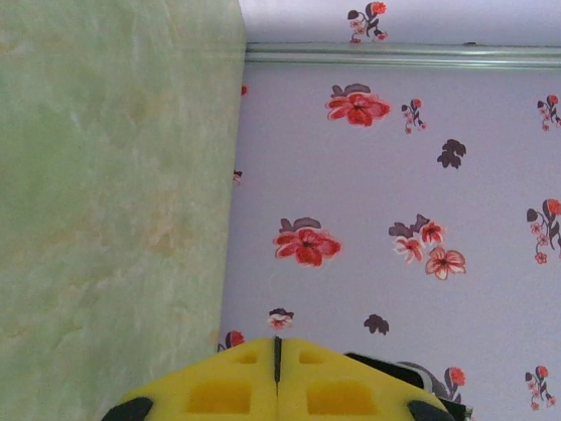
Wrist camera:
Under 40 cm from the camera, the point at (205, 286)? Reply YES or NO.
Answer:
NO
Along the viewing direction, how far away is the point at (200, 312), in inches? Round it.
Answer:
Around 21 in.
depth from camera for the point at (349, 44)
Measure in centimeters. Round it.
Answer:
Estimated at 74 cm.
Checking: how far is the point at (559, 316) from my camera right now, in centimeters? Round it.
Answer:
About 67 cm from the camera.
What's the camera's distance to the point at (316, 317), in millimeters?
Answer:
687 mm, roughly.
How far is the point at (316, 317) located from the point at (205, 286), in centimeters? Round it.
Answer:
My estimate is 24 cm.
